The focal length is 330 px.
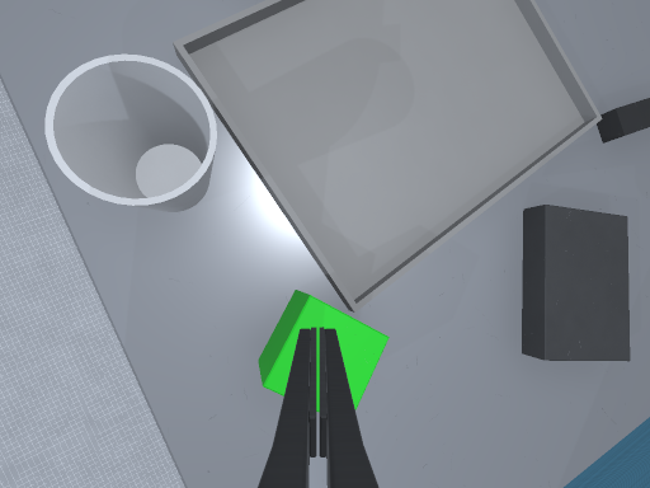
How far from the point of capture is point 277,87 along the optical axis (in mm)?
240

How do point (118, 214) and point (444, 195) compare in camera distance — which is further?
point (444, 195)

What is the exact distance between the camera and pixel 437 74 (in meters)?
0.274

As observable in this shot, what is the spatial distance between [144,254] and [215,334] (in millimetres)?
69

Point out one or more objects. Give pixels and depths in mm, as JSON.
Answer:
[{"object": "cup", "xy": [133, 132], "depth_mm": 193}, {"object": "cube", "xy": [351, 336], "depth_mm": 187}, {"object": "tray", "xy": [387, 118], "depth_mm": 260}, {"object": "box", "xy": [575, 285], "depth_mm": 267}, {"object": "block", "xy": [625, 120], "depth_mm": 301}]

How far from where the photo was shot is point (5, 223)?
899 millimetres

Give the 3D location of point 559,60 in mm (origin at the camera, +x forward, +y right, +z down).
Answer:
(298, 211, -166)

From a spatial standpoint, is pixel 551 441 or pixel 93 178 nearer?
pixel 93 178

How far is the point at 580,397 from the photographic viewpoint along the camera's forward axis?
28.9cm

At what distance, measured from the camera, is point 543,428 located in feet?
0.909

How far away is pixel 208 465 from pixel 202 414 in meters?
0.032

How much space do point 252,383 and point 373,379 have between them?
0.088 m

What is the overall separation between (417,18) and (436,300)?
232 mm

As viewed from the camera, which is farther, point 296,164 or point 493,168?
point 493,168

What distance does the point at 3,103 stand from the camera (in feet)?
3.012

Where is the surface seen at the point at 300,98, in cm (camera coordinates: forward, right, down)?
(24.3, -1.8, -10.7)

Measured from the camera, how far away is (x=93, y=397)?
918 millimetres

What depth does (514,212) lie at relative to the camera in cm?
28.6
